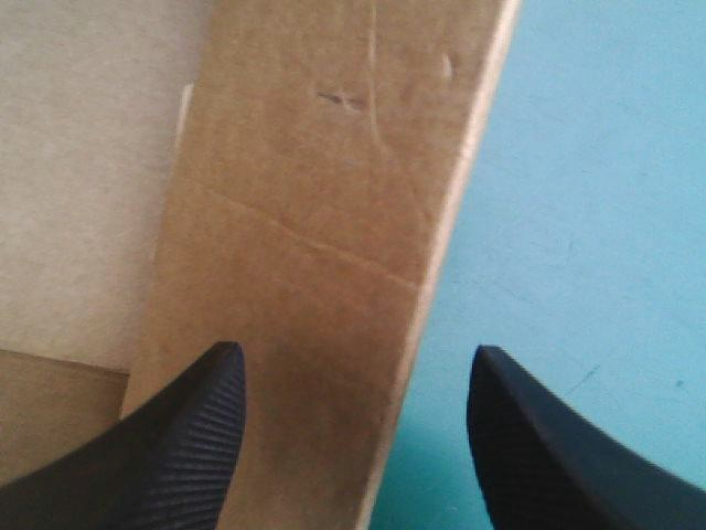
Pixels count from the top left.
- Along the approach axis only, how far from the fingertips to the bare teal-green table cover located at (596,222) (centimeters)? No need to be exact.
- 10 centimeters
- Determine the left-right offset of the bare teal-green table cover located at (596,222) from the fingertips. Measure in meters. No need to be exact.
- Right by 0.09 meters
